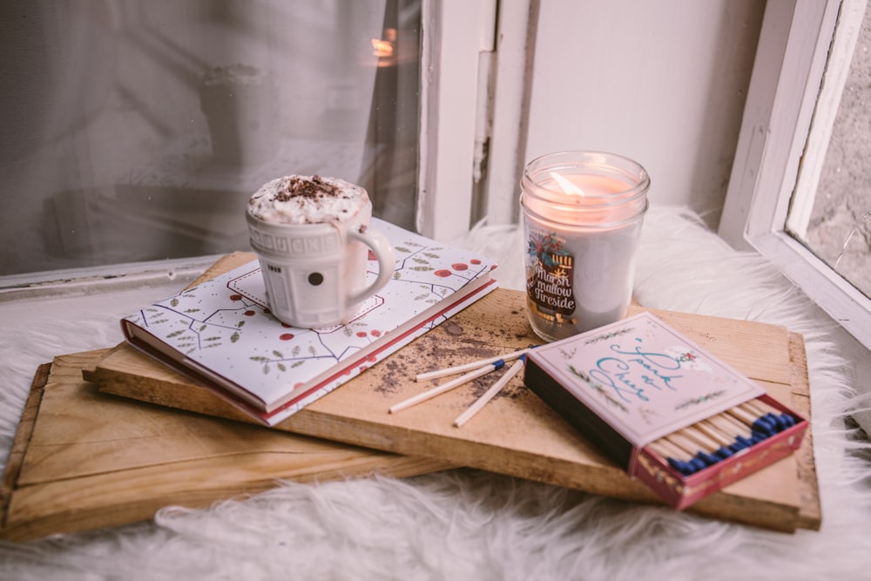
At full length, the whipped cream topping measures close to 67 mm.
The estimate for the length of the wooden cutting board @ 518,411 is 401 mm.
The span of the glass candle jar from edge to edge is 67 mm.
The estimated width of the match stick @ 469,366 is 4 mm.
Taking its longest dimension, the hardcover book @ 304,357 measures about 217 mm.
From the image, the width of the hot chocolate drink @ 317,248 is estimated at 88 mm.
Lengthwise, the glass candle jar comes in at around 109 mm.
